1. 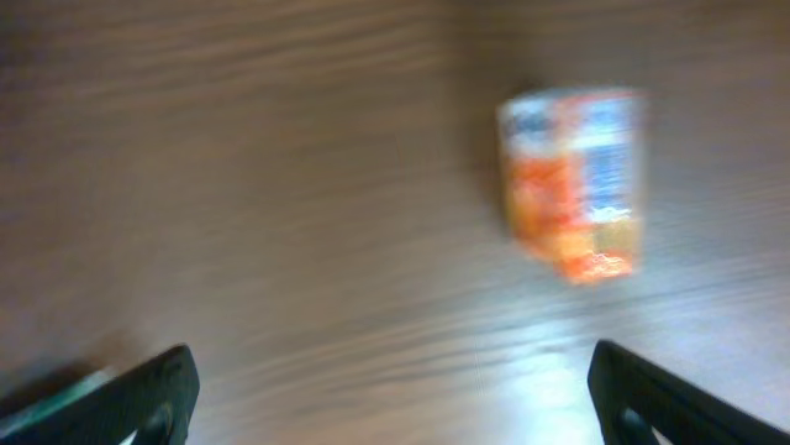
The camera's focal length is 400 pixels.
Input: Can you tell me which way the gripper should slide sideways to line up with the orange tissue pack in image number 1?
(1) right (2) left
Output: 1
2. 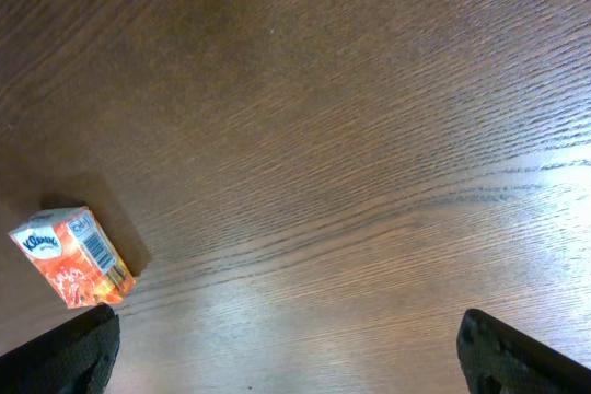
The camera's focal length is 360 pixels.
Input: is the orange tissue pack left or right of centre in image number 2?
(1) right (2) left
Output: 2
